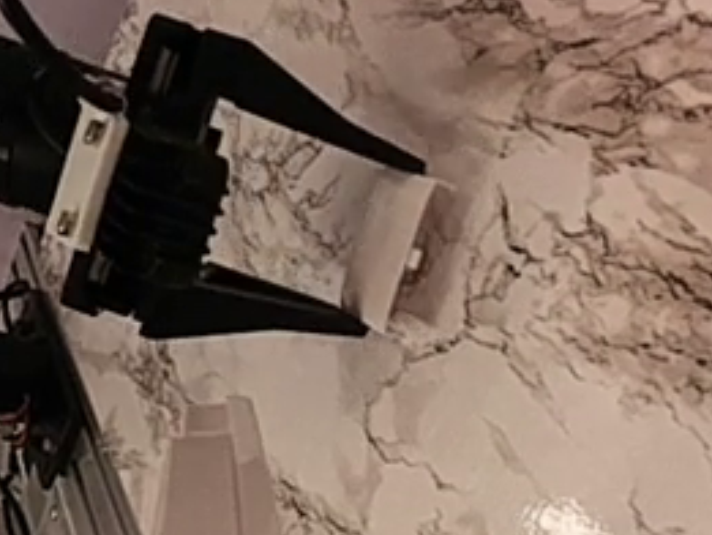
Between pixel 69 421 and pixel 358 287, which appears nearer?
pixel 358 287

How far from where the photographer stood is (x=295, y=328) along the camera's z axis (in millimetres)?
319

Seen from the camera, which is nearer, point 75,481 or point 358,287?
point 358,287

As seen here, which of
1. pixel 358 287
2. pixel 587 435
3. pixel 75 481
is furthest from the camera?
pixel 75 481

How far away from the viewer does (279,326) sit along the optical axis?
12.45 inches

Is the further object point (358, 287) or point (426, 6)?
point (426, 6)

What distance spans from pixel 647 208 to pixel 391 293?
10.7 cm

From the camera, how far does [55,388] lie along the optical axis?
0.631m

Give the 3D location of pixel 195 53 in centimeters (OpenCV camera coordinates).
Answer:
(-5.1, -6.8, 29.0)

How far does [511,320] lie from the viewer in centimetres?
29.4

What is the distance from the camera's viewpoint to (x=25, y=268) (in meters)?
0.810

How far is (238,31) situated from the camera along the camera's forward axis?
1.710 feet

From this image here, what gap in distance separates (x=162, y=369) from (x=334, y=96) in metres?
0.187

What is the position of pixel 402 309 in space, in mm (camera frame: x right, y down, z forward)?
(17, 15, 342)

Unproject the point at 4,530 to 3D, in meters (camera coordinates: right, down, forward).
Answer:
(-0.271, 0.216, 0.694)

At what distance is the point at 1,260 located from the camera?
2.754 ft

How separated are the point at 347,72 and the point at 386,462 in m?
0.173

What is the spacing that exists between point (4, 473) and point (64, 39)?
377 mm

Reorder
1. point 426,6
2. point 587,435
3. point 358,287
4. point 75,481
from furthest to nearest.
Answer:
point 75,481
point 426,6
point 358,287
point 587,435

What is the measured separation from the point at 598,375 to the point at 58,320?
517mm

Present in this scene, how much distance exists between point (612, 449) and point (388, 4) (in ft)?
0.723

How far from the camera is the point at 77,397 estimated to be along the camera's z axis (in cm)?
61.1

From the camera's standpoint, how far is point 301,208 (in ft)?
1.370
